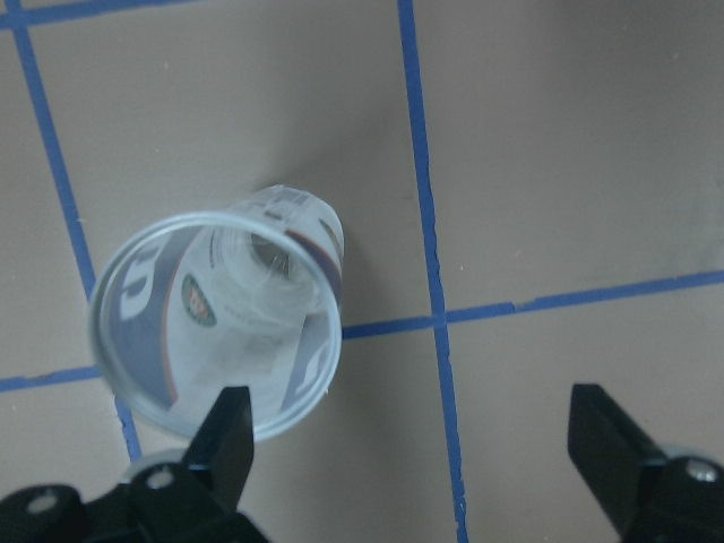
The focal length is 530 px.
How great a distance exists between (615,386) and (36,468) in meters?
0.440

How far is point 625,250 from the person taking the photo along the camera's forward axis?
1.243ft

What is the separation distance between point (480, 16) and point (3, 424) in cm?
44.1

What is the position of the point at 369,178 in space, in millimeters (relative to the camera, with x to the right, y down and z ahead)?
(-1, -62, 360)

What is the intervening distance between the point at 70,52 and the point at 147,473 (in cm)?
32.9

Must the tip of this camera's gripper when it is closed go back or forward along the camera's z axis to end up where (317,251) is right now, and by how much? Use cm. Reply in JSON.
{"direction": "forward", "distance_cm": 4.4}

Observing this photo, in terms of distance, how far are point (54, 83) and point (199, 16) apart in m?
0.103

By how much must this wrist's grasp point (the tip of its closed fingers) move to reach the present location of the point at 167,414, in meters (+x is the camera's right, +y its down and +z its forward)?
(-0.085, 0.014, 0.031)

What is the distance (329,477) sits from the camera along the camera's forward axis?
40.6 cm

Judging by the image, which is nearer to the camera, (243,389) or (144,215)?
(243,389)

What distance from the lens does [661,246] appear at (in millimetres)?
380

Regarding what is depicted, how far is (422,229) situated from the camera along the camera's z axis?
0.369 m

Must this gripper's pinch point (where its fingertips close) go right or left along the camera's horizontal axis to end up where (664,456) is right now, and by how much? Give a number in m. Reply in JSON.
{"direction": "right", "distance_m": 0.050}

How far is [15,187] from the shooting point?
0.350 meters

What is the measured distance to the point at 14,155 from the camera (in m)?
0.346

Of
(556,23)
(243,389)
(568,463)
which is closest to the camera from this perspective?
(243,389)

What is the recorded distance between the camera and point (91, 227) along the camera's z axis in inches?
14.11

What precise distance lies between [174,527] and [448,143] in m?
0.313

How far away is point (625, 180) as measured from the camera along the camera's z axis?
0.368 m

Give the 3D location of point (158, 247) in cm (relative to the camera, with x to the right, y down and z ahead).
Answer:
(-8.9, -0.9, 22.1)

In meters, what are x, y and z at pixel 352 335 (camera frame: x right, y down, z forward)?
(-0.014, 0.048, 0.383)

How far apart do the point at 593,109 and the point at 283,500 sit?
364 mm

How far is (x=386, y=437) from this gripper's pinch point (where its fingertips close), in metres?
0.258

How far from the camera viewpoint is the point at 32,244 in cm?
35.9

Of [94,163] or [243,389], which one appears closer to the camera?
[243,389]

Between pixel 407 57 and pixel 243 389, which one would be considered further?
pixel 407 57

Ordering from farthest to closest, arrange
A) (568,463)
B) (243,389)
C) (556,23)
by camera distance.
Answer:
(568,463), (556,23), (243,389)
